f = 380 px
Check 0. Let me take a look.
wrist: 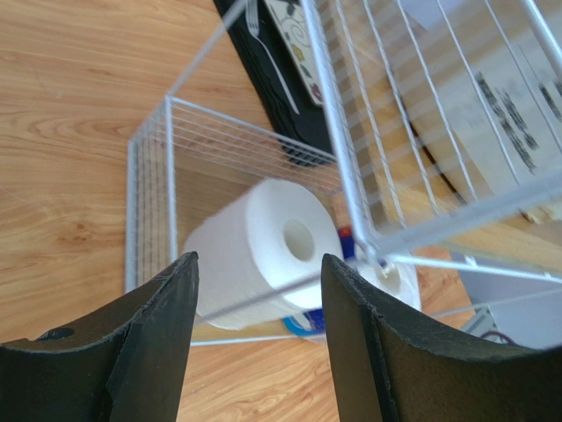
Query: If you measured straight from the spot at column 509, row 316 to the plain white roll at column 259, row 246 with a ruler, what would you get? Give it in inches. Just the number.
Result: 28.6
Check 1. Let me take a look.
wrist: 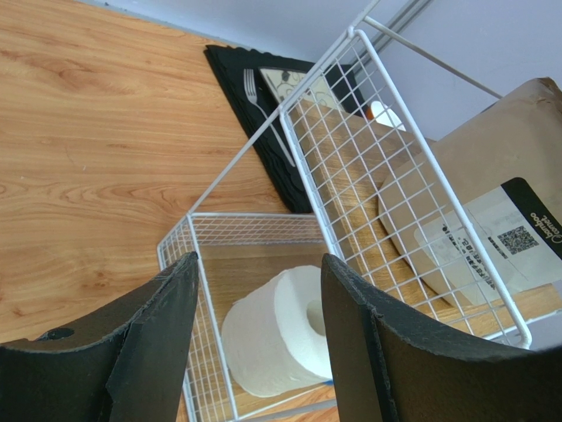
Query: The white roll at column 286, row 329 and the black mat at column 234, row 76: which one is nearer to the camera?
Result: white roll
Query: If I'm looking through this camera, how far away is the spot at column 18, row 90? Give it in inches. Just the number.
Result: 16.3
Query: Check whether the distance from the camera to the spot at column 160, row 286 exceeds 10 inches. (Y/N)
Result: N
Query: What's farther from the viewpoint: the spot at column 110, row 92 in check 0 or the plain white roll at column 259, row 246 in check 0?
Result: spot at column 110, row 92 in check 0
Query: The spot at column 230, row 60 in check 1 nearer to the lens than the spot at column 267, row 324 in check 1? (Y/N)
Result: N
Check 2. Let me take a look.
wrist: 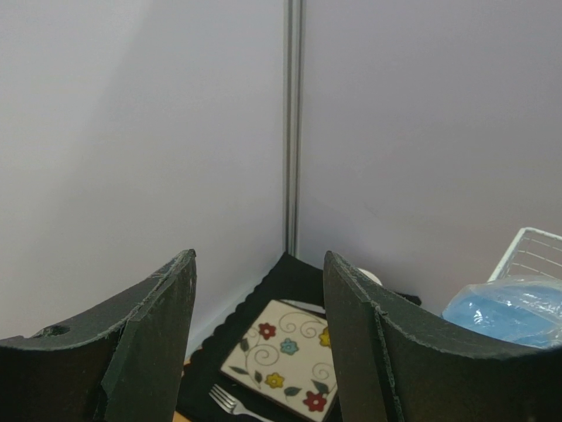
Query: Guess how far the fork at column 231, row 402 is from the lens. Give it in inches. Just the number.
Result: 25.6
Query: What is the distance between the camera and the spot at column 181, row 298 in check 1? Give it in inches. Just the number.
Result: 4.4
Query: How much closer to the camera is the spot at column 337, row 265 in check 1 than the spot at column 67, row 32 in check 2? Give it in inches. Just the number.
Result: 11.4
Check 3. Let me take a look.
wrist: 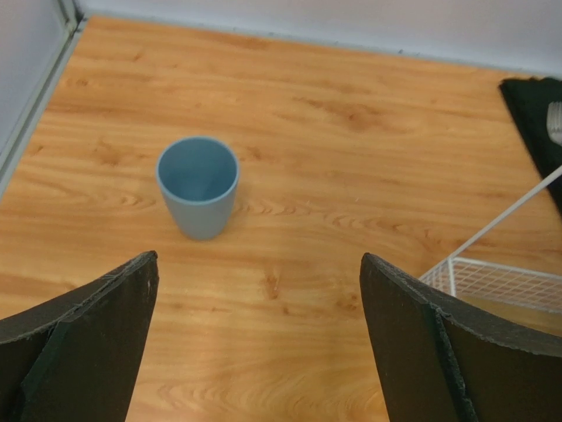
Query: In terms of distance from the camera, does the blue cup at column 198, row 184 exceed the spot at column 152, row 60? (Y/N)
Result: N
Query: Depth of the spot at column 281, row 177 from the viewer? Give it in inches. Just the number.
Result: 19.3
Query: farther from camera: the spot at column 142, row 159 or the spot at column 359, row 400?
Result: spot at column 142, row 159
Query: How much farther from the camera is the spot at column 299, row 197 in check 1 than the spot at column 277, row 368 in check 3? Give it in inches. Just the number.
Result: 9.6
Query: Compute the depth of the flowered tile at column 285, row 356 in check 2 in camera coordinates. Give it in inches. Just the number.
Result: 28.6
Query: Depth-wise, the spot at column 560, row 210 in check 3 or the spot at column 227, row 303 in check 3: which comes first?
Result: spot at column 227, row 303 in check 3
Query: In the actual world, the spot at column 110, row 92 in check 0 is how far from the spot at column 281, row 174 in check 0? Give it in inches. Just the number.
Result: 9.1
